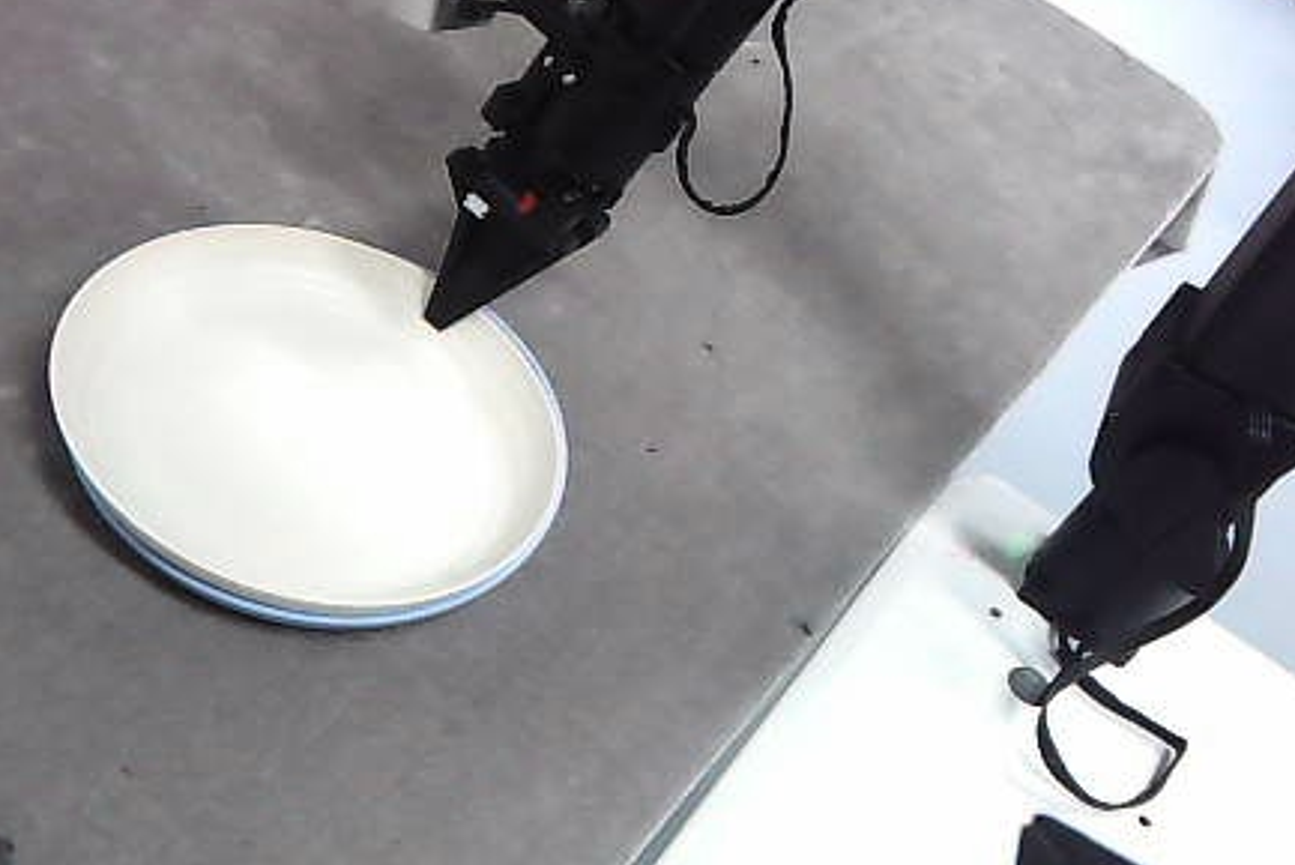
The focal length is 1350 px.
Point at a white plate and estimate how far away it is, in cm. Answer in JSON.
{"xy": [303, 414], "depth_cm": 56.4}
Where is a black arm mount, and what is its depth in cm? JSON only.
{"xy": [1185, 444], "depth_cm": 53.0}
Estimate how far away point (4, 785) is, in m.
0.443
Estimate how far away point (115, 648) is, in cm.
48.3
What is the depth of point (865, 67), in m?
0.860
